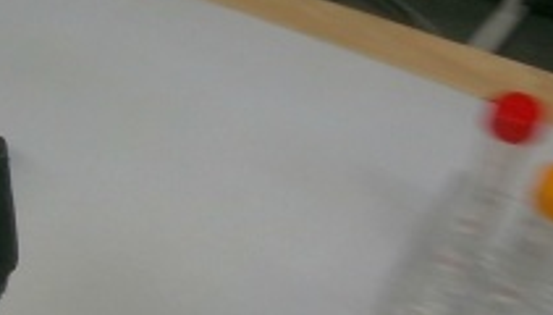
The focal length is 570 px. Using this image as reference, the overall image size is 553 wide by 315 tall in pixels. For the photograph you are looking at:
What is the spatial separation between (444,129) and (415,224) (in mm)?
92

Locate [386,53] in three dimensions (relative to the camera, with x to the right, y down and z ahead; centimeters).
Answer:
(9.5, -9.1, 50.4)

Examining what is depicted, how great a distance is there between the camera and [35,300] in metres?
0.291

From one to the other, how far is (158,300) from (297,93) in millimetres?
196

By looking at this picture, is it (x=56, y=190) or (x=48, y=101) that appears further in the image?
(x=48, y=101)

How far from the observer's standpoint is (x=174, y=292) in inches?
11.82

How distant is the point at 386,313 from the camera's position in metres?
0.299

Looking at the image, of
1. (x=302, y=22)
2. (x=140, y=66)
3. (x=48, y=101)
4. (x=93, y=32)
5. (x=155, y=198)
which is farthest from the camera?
(x=302, y=22)

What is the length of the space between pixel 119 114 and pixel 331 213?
0.552ft

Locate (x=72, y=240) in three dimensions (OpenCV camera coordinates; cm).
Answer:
(-11.7, 4.7, 32.0)

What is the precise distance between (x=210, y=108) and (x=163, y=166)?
66 mm

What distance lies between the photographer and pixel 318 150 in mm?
384

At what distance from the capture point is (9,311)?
28.6cm

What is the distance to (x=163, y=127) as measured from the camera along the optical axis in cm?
39.4

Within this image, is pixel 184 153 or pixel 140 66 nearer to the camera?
pixel 184 153

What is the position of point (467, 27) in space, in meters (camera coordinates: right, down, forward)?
(0.556, -0.382, 1.695)

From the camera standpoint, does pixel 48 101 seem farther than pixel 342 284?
Yes

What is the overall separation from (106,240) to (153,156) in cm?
7.2

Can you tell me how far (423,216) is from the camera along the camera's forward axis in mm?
347

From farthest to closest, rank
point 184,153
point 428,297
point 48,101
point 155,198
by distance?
point 48,101
point 184,153
point 155,198
point 428,297

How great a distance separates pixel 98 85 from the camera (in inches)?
16.72

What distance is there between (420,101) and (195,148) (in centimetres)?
17.1

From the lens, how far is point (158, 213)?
0.338 meters
